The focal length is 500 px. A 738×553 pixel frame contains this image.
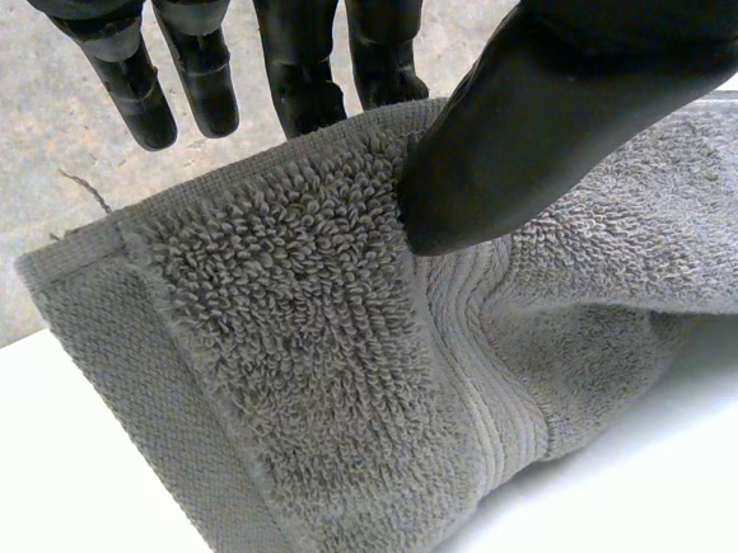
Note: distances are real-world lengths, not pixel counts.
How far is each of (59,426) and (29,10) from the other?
455 mm

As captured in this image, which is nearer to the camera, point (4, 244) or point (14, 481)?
point (14, 481)

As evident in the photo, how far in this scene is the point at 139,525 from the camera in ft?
0.885

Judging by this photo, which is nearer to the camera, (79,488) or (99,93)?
(79,488)

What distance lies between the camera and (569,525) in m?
0.201

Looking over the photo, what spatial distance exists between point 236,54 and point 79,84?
190 mm

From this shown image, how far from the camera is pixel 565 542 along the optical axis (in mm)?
196

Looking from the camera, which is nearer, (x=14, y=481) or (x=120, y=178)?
(x=14, y=481)

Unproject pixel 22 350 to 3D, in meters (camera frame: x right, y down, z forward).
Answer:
(-0.401, 0.086, 0.571)

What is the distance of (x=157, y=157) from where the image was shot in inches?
25.02

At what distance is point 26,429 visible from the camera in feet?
1.313

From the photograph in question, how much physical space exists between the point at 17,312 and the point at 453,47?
2.359 ft

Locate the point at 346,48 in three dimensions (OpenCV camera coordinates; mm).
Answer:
(-31, -323, 706)

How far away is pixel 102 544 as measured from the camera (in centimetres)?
26.5

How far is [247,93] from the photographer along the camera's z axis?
2.181 ft

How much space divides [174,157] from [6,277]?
0.247 metres

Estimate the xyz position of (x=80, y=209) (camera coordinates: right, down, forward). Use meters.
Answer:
(-0.355, -0.083, 0.611)

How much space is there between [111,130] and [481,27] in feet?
1.892

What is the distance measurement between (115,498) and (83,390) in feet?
0.563

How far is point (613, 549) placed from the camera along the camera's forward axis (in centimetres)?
19.0

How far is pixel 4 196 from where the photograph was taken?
573 mm
